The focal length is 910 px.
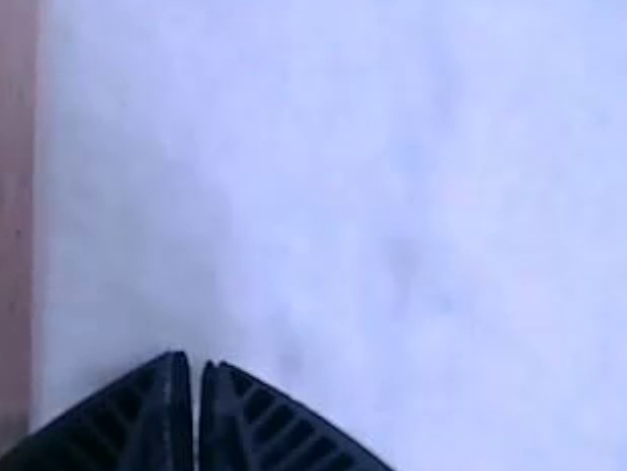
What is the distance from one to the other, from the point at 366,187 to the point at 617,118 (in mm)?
31

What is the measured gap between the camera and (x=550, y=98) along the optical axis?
11.1 cm

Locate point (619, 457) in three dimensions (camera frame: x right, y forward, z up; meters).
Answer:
(0.042, 0.127, -0.030)

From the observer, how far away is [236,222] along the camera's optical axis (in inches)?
4.46

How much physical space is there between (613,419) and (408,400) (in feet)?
0.091

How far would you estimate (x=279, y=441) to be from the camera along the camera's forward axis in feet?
0.341

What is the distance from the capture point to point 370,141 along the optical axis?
4.38 inches

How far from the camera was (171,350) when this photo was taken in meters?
0.118

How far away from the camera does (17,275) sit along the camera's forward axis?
4.15 inches

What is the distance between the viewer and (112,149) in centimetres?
10.9

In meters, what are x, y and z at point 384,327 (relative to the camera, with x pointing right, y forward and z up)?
(0.009, 0.119, -0.012)

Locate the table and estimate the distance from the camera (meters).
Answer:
[492,88], 0.110 meters

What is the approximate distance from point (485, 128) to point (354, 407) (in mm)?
40

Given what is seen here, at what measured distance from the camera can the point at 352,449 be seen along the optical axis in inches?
4.12

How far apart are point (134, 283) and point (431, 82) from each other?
1.73 inches
